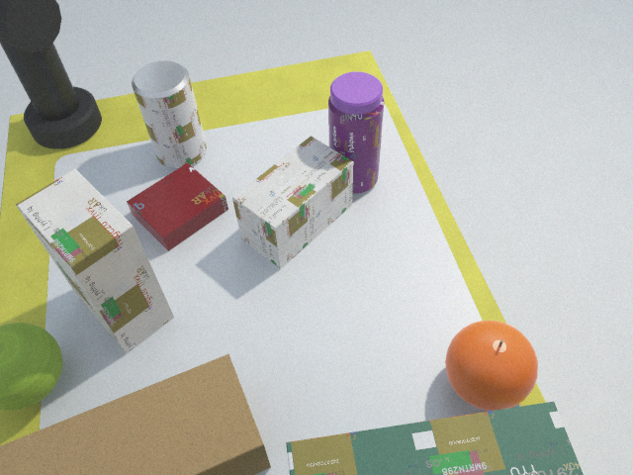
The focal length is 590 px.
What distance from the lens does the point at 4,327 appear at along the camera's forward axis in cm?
55.0

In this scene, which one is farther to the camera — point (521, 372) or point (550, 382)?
point (550, 382)

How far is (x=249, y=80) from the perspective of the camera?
86.2 centimetres

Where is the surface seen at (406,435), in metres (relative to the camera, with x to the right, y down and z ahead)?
(0.054, 0.119, 0.356)

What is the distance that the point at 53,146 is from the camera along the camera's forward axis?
0.780 m

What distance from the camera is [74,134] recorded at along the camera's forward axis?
30.43 inches

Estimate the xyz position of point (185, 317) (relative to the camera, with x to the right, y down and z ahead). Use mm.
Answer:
(-139, 85, 628)

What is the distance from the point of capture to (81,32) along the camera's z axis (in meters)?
2.006

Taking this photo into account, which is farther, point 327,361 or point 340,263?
point 340,263

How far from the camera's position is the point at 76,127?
30.24 inches

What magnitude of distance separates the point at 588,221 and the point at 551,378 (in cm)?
44.8

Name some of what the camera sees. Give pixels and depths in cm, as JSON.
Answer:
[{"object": "can", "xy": [170, 113], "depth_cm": 68.3}, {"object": "box", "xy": [99, 257], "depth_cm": 49.5}]

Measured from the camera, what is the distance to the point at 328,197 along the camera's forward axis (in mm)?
656

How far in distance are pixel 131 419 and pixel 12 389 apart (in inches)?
4.67

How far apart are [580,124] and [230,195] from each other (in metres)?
1.286

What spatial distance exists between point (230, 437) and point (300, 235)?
24.1 cm

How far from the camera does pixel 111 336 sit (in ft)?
2.024
